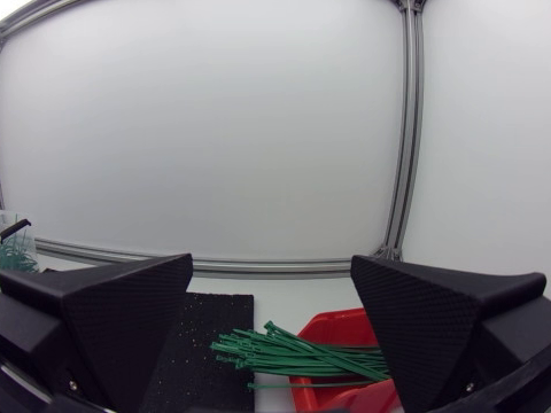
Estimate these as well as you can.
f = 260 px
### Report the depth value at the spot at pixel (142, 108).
Roughly 52.8 cm

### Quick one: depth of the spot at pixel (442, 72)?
Roughly 42.1 cm

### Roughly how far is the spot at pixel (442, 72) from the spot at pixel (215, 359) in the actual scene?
Roughly 71.1 cm

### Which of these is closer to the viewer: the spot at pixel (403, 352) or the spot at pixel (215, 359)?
The spot at pixel (403, 352)

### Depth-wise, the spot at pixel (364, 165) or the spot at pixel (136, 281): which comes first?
The spot at pixel (136, 281)

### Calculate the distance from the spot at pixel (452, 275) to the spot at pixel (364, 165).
Roughly 58.7 cm

